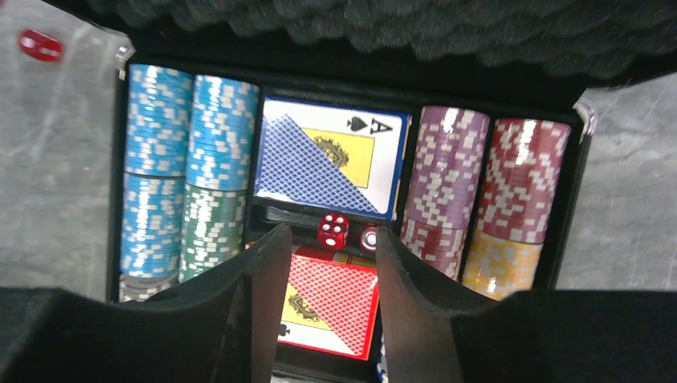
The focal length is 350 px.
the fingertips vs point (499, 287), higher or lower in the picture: higher
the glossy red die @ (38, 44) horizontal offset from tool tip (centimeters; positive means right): -22
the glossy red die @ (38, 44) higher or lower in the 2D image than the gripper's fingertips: higher
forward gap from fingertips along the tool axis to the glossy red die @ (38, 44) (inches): 6
